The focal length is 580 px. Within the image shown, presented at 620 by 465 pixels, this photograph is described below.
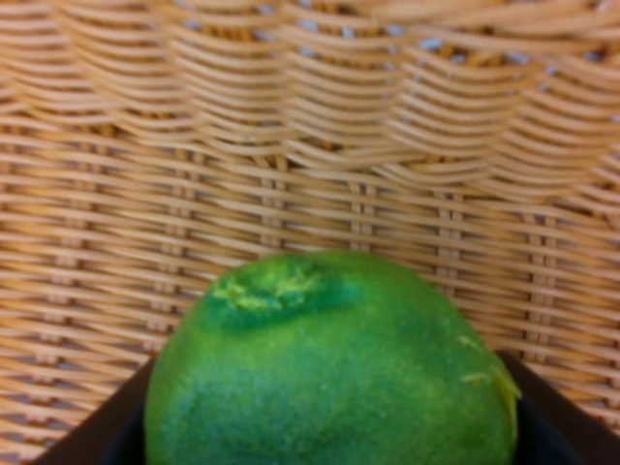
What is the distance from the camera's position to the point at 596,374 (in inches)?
6.44

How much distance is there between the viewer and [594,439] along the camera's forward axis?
9.1 centimetres

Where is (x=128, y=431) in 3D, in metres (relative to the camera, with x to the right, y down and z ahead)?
(-0.033, 0.035, 0.106)

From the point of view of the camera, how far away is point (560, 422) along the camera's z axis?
0.099 meters

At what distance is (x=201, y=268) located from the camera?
0.163m

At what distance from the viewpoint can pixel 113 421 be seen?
0.338 ft

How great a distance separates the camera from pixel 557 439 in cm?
10.0

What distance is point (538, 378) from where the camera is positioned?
0.111 m

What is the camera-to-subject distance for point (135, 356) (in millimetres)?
163

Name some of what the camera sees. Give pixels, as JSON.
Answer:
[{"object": "tan weave", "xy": [310, 144]}]

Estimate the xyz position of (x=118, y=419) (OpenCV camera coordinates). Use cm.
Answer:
(-3.4, 3.2, 10.4)
